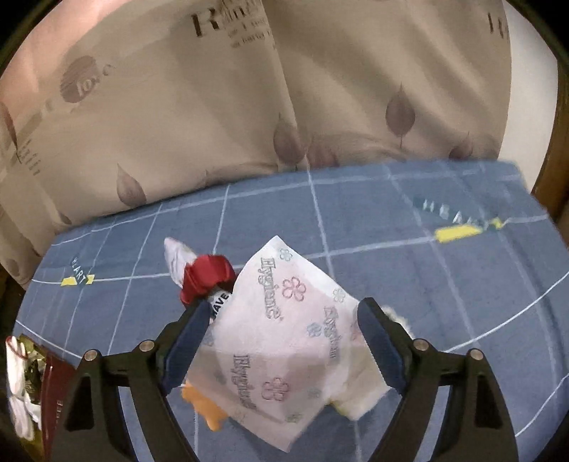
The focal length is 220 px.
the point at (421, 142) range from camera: 12 inches
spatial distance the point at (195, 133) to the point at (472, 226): 16 inches
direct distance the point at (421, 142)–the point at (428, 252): 9 inches
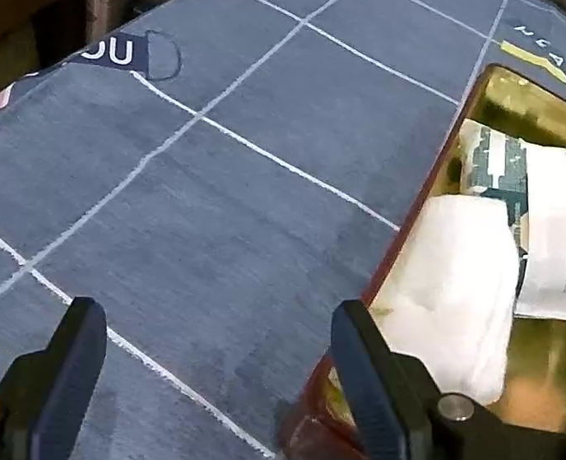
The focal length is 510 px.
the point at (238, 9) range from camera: 13 inches
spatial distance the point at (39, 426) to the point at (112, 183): 7 inches
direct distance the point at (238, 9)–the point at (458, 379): 11 inches
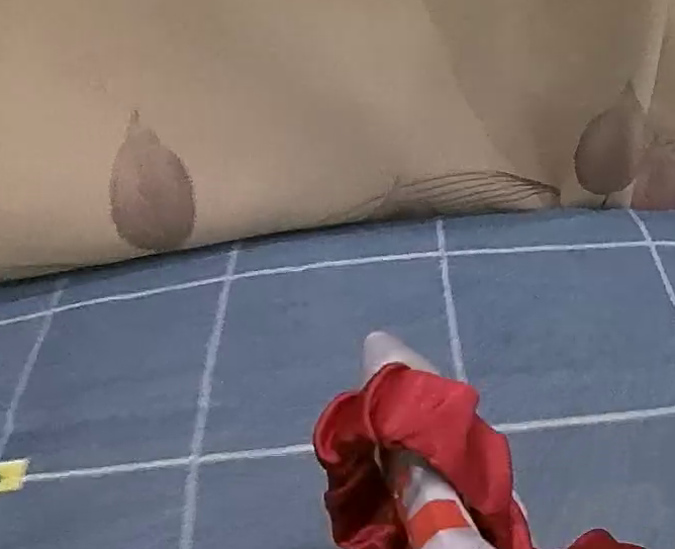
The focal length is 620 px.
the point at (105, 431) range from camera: 12 inches
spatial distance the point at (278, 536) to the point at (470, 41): 10 inches
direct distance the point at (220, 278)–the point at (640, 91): 10 inches
